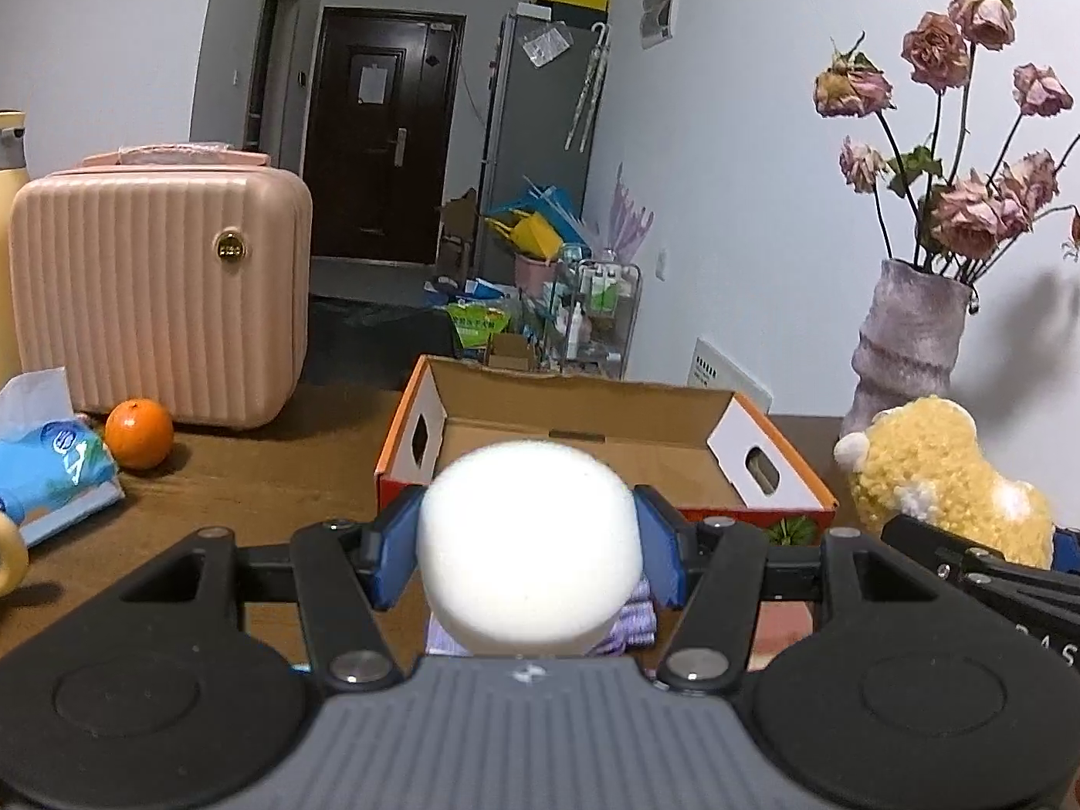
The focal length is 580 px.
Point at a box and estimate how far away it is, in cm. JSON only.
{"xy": [699, 445], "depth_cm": 60.1}
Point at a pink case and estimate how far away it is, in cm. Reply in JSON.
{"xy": [155, 282], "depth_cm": 41.5}
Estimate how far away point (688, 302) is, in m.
1.737
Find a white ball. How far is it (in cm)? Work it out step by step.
Location: (528, 529)
Endpoints: (418, 548), (640, 548)
Apparent size = 640 - 418 = 222 px
True size: about 5.2 cm
Depth = focal length * true size / apparent size = 580 * 5.2 / 222 = 13.6 cm
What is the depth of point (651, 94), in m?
2.122
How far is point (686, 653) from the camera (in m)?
0.063
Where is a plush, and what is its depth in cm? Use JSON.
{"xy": [919, 462], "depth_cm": 16.6}
